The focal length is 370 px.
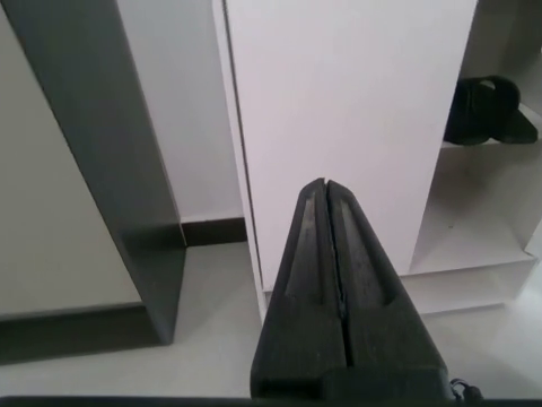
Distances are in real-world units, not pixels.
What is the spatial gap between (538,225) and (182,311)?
25.72 inches

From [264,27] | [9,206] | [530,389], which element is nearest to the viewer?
[264,27]

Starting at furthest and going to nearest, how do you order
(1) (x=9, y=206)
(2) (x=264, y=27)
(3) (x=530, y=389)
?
(3) (x=530, y=389) > (1) (x=9, y=206) > (2) (x=264, y=27)

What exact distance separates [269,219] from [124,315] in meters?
0.354

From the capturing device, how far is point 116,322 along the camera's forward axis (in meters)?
0.663

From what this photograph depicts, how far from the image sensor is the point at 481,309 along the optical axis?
27.17 inches

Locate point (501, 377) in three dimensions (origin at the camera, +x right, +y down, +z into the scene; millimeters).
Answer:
(391, 294, 591)

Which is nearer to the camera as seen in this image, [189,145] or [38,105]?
[38,105]

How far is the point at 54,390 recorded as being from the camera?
62.1 centimetres

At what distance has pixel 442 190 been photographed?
0.743 metres

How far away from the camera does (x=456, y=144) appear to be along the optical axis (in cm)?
51.2

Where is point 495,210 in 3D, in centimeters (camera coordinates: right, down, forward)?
(43.7, 1.4, 68.8)

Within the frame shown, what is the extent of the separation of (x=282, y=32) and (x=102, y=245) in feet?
1.181

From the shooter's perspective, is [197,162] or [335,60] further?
[197,162]

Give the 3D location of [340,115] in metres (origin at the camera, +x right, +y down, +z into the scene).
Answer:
(0.078, -0.099, 0.413)

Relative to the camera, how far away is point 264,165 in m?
0.440

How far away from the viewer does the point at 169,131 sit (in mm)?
699

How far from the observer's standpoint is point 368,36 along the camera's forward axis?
1.197 feet

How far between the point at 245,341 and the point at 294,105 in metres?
0.450

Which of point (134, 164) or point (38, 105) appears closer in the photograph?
point (38, 105)

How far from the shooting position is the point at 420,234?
0.663 meters

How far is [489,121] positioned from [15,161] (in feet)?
2.047

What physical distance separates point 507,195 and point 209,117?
0.574 metres
